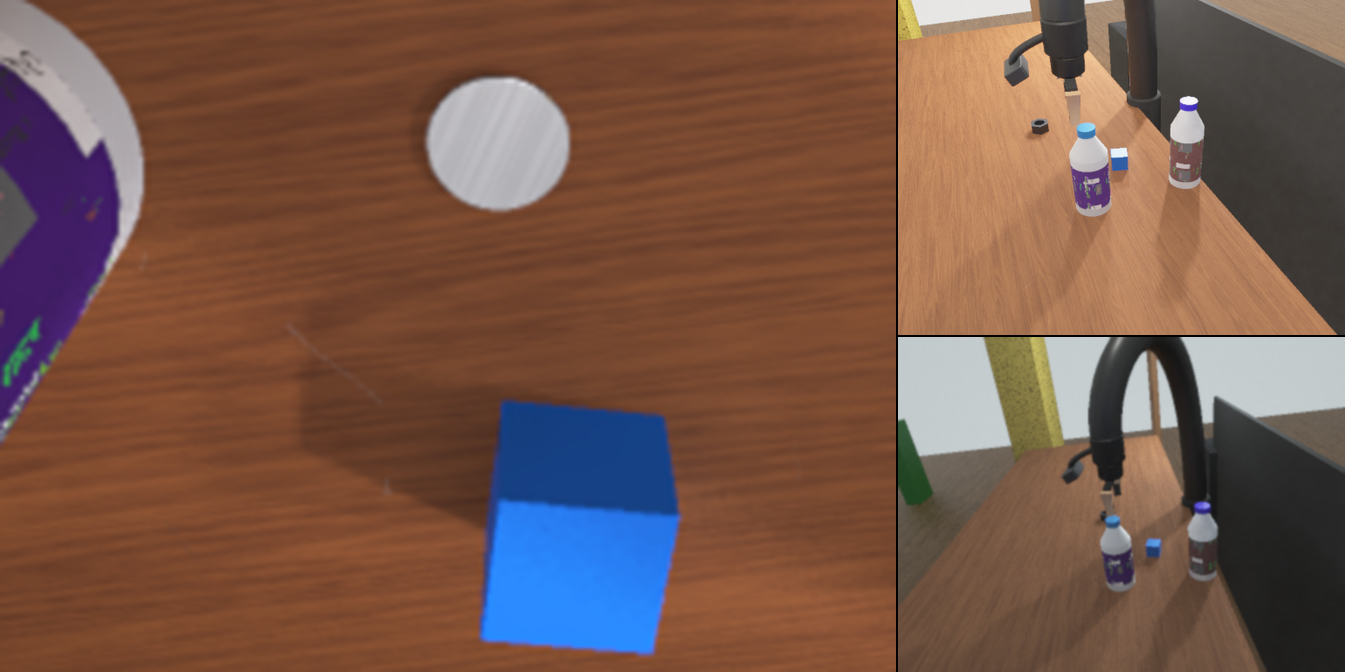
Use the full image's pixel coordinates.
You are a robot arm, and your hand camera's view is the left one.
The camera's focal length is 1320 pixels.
The cube located at <577, 527> closer than the surface at <315, 615>?
Answer: Yes.
depth check: the surface at <22, 564> beyond the surface at <683, 278>?
Answer: Yes.
Which is nearer in depth, the surface at <240, 509> or the coin located at <498, 141>?
Answer: The coin located at <498, 141>.
is the surface at <304, 646> more distant from the lens than the surface at <587, 178>
Answer: Yes.
For this image, determine the depth of the surface at <324, 203>. I need it in centimeters. Roughly is fine.
Answer: 24 centimeters.
Could you tell me how far apart the cube located at <577, 527> and the coin located at <498, 141> really are (centimeters)? Roughly is fine.
Answer: 7 centimeters.
